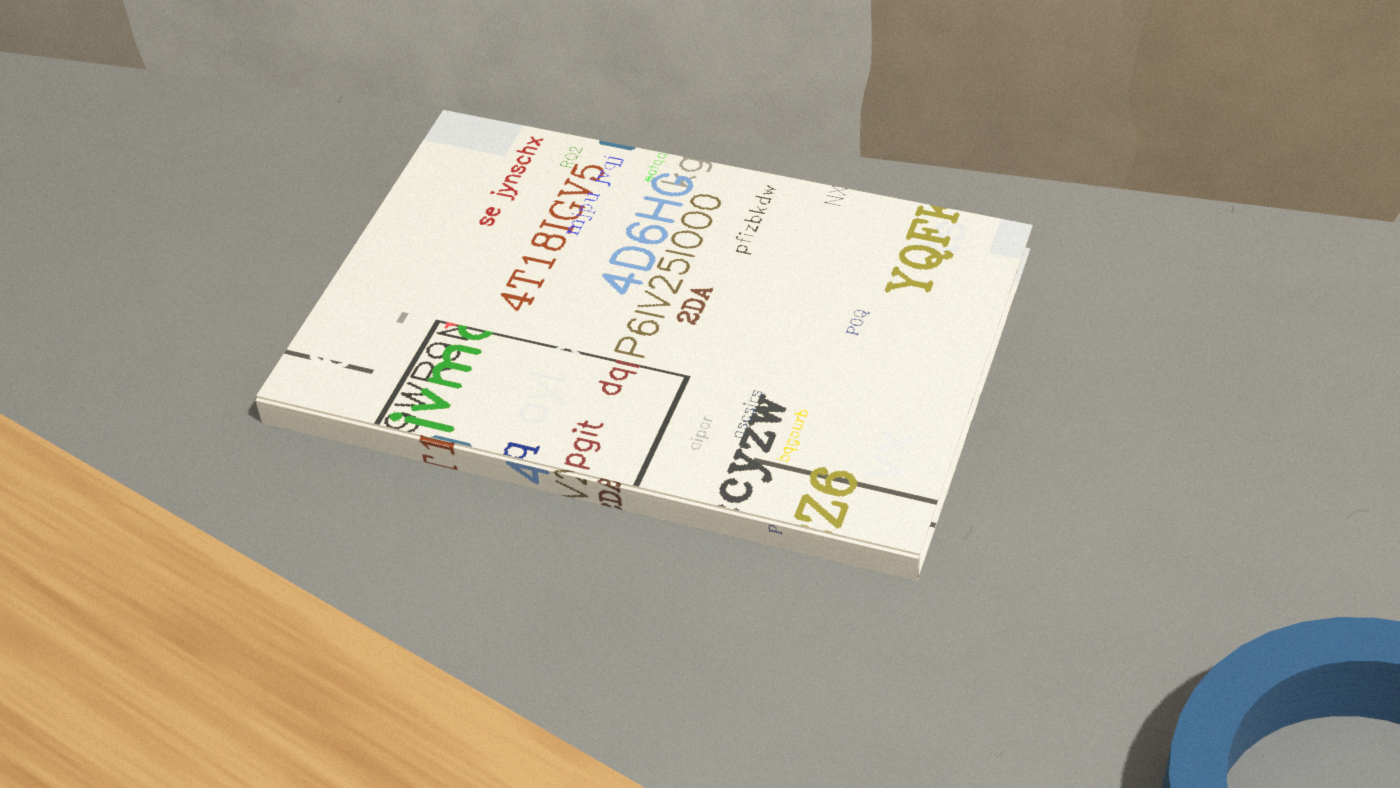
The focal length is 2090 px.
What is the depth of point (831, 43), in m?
0.921
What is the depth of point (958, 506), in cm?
58.3
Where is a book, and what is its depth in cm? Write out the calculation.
Pixel: (662, 338)
Endpoints: (350, 252), (977, 403)
Apparent size = sqrt((977 - 350)^2 + (403 - 252)^2) = 645 px
Physical size ≈ 20.0 cm
Depth = focal length * physical size / apparent size = 2090 * 20.0 / 645 = 64.8 cm
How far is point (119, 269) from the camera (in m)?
0.663
